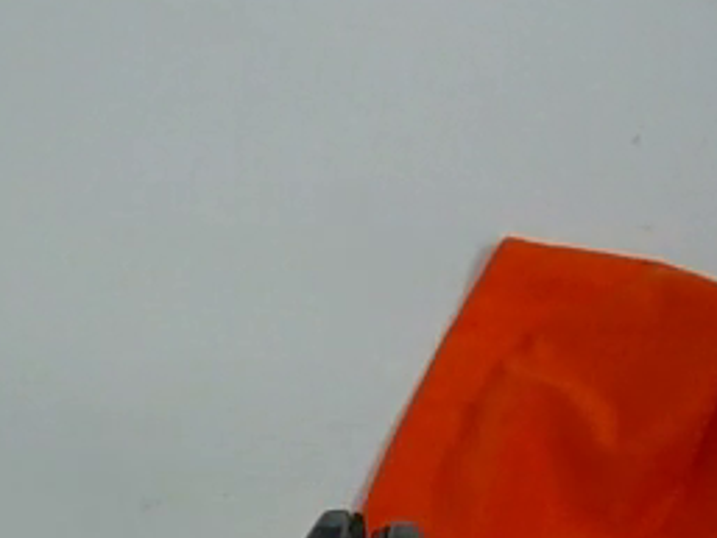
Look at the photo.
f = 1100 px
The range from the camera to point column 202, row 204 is 0.41m.
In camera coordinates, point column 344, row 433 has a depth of 0.39m.
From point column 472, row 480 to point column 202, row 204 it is 0.14m.
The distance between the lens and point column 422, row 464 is 0.39m.
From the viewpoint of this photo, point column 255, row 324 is 0.40m away.
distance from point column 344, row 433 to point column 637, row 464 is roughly 0.11m
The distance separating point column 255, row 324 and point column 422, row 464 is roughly 0.08m.
